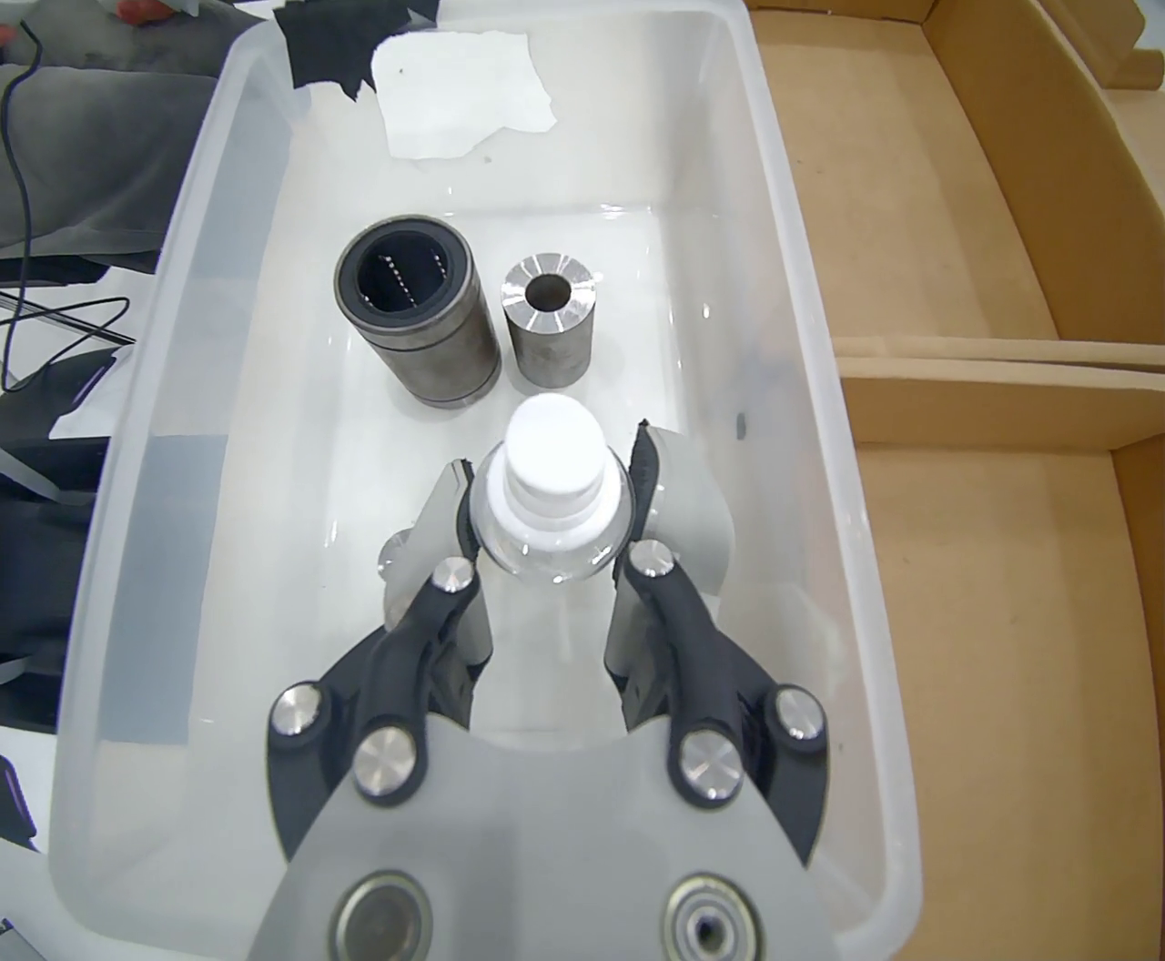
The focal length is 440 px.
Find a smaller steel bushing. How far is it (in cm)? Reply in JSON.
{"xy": [551, 319], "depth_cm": 17.0}
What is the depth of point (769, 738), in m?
0.066
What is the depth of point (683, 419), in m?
0.212
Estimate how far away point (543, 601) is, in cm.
19.3
